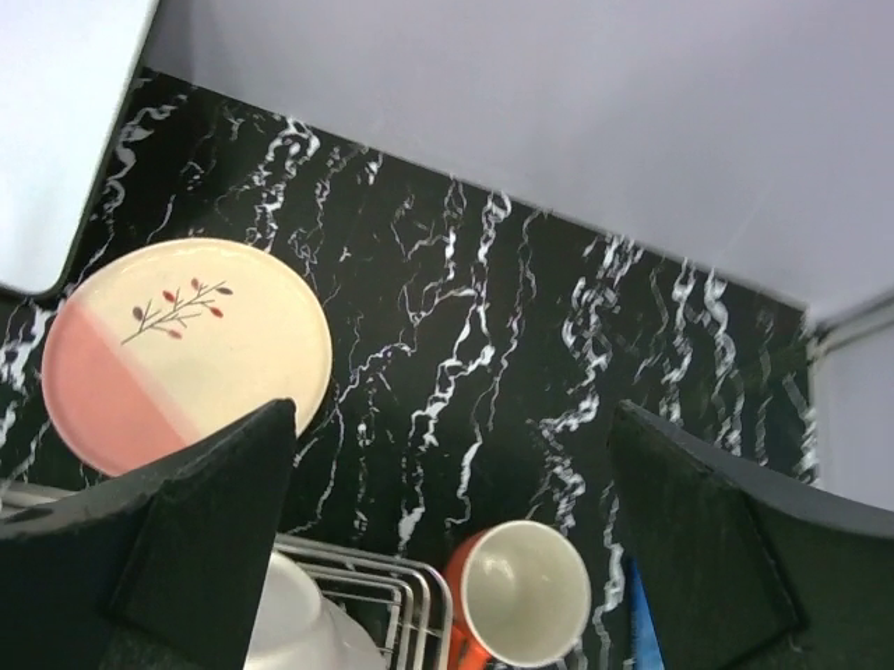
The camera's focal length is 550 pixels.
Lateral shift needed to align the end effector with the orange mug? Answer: 5.1cm right
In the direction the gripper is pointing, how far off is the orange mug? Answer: ~4.7cm
